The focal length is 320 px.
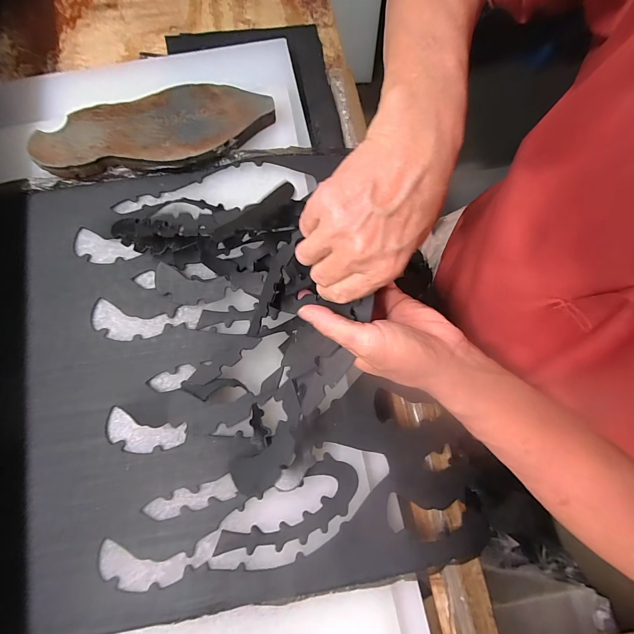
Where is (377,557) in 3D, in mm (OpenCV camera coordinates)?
(60, 239, 319)

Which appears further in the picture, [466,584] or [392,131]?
[466,584]

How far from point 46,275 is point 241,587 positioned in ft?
1.33

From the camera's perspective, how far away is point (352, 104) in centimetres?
45.5

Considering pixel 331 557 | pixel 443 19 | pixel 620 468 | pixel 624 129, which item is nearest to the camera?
pixel 624 129

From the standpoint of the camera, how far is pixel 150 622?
306mm

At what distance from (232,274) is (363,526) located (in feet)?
0.94

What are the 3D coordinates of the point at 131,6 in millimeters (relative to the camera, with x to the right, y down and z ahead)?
(-302, -505, 523)

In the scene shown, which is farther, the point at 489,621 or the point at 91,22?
the point at 91,22

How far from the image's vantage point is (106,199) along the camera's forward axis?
0.40m

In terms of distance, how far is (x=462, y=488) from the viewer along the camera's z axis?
35.8cm

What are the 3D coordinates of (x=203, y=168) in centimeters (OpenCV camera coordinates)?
(-14.5, -18.9, 41.2)

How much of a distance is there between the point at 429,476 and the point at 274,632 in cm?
21.0

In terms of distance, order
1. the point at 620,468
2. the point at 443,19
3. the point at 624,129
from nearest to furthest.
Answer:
the point at 624,129, the point at 443,19, the point at 620,468

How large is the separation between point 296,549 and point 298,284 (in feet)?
0.86

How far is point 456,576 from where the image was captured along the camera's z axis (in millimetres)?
341

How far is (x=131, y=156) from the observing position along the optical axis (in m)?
0.39

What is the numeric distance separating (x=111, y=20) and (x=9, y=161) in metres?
0.30

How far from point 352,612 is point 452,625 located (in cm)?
12.5

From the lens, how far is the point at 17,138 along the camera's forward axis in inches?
16.61

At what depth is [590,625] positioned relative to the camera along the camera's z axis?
0.82 meters

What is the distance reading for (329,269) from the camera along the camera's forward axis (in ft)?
0.78

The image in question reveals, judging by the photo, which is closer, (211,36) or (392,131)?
(392,131)
